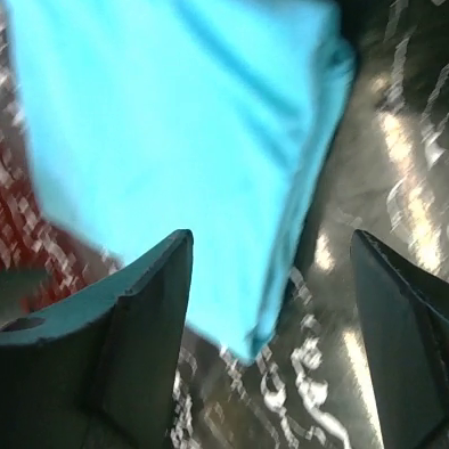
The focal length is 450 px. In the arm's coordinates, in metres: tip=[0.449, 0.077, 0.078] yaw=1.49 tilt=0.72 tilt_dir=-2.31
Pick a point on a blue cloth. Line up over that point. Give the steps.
Blue cloth: pixel (184, 84)
Where the gripper would land: (358, 167)
Error right in the picture ≈ -0.080 m
Error up in the picture ≈ 0.032 m
Picture right, in the arm's axes = (cos(yaw), sin(yaw)) = (cos(1.49), sin(1.49)) = (0.081, 0.997)
Picture up, in the arm's axes = (-sin(yaw), cos(yaw)) = (-0.997, 0.081)
Move = error right × picture right + error up × picture up = -0.080 × (0.081, 0.997) + 0.032 × (-0.997, 0.081) = (-0.038, -0.077) m
Goal = tip + move = (0.449, 0.077) + (-0.038, -0.077) = (0.411, 0.000) m
Length of the move = √((-0.038)² + (-0.077)²) = 0.086 m
Lined up before moving (within 0.02 m)? 0.086 ≥ 0.02, so no
